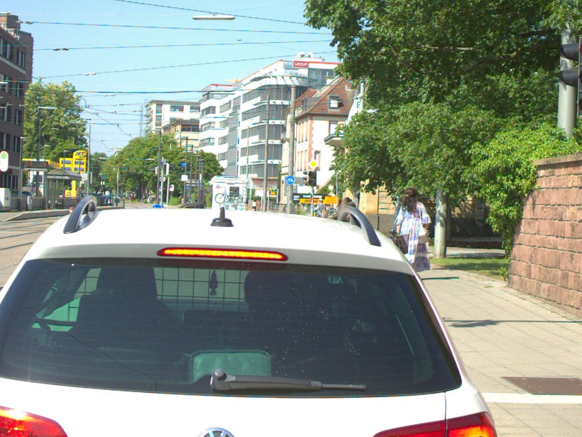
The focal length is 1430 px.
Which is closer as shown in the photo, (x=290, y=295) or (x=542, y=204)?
(x=290, y=295)

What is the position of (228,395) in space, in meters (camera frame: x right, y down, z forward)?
(-0.16, 0.45, 3.70)

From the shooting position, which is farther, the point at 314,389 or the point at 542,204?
the point at 542,204

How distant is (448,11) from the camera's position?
85.1 feet

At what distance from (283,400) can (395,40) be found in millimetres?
24578

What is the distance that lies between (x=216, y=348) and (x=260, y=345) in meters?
0.12

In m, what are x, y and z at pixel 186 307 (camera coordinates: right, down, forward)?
(-0.26, 0.22, 3.58)

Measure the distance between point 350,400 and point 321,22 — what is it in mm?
24462

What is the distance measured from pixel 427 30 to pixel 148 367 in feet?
72.7

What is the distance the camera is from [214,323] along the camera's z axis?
3810mm

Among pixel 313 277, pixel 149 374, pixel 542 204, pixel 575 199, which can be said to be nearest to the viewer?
pixel 149 374

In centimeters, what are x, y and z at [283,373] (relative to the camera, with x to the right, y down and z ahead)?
(-2, 41, 382)

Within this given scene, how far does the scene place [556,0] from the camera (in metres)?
26.2

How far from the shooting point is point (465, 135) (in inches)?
1527

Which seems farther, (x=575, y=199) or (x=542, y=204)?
(x=542, y=204)

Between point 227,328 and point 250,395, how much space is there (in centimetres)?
19

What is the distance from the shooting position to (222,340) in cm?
398

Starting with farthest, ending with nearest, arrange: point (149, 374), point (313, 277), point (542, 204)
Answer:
point (542, 204), point (313, 277), point (149, 374)

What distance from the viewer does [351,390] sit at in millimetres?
3738

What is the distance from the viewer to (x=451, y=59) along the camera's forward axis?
95.7 feet

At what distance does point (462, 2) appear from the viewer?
2629cm

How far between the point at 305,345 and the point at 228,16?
54749 mm

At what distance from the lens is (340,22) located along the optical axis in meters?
27.7
